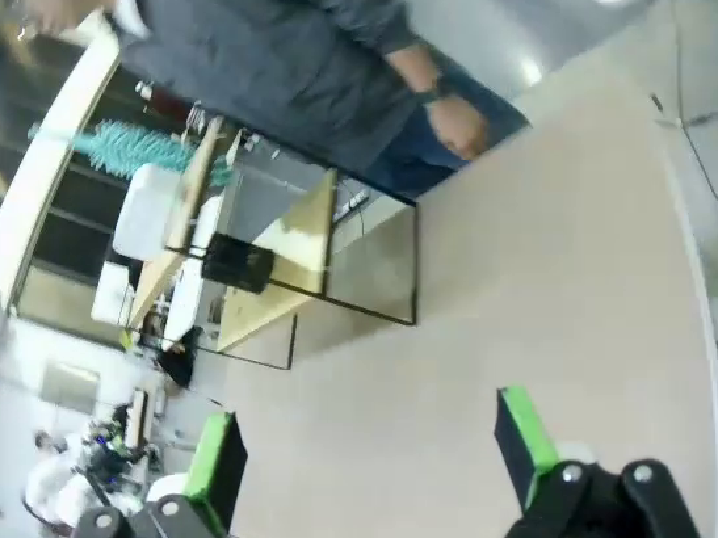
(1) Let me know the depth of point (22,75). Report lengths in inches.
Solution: 187.2 in
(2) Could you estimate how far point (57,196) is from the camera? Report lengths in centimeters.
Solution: 500.1 cm
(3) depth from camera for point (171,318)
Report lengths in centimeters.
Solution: 233.2 cm
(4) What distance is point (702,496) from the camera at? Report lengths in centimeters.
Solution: 27.4 cm
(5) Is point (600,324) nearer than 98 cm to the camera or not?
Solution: yes
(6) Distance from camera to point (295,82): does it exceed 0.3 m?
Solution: yes
